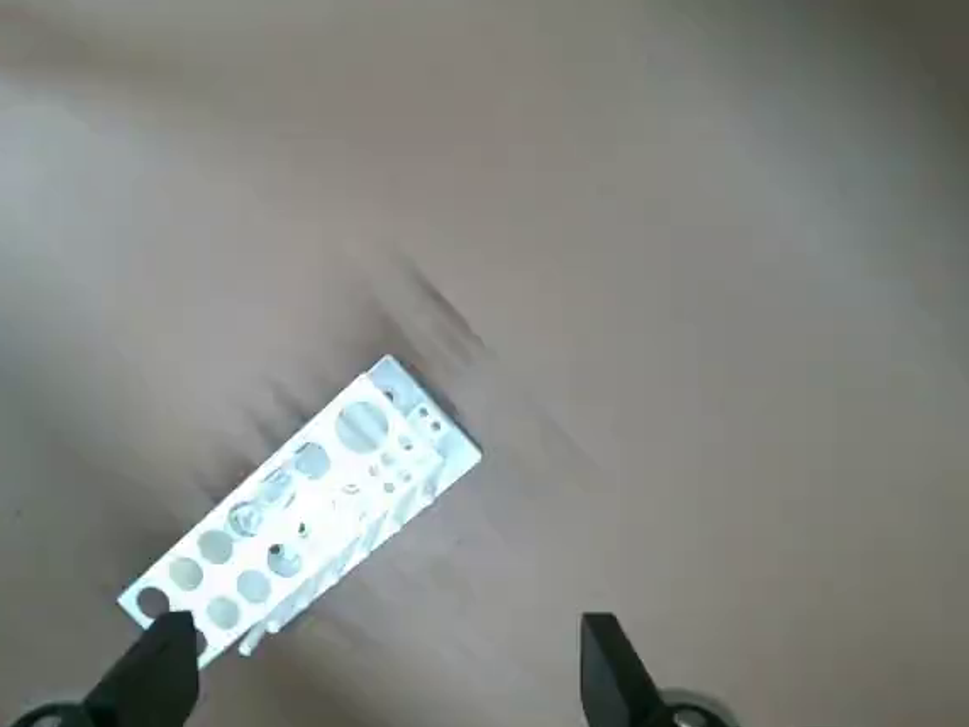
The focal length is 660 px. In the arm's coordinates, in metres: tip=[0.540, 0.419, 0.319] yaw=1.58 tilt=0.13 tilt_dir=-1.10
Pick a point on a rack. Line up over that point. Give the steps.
Rack: at (302, 499)
Going straight down, the gripper lands at: (471, 391)
Error right in the picture ≈ -0.093 m
Error up in the picture ≈ -0.048 m
Picture right, in the arm's axes = (cos(yaw), sin(yaw)) = (cos(1.58), sin(1.58)) = (-0.009, 1.000)
Picture up, in the arm's axes = (-sin(yaw), cos(yaw)) = (-1.000, -0.009)
Move = error right × picture right + error up × picture up = -0.093 × (-0.009, 1.000) + (-0.048) × (-1.000, -0.009) = (0.049, -0.093) m
New position = tip + move = (0.540, 0.419) + (0.049, -0.093) = (0.589, 0.326) m
Length of the move = √(0.049² + (-0.093)²) = 0.105 m
Lined up before the move (within 0.02 m)? 0.105 ≥ 0.02, so no
